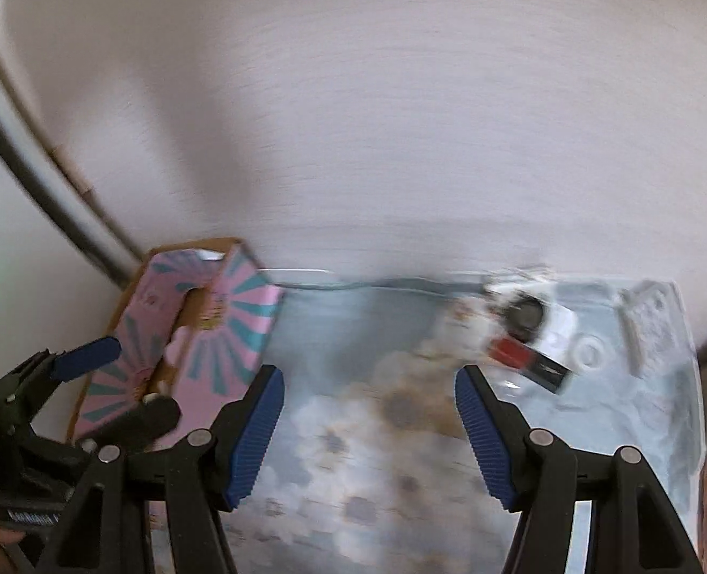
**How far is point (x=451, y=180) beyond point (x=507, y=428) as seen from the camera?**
~16.0 centimeters

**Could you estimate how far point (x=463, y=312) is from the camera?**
~30.1 centimeters

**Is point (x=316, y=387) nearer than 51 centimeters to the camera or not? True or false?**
true

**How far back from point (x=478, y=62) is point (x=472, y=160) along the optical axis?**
~6.2 centimeters

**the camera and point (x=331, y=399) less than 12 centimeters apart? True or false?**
false

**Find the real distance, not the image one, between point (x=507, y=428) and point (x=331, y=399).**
~23.6 centimeters

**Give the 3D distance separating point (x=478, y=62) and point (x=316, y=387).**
~29.6 centimeters

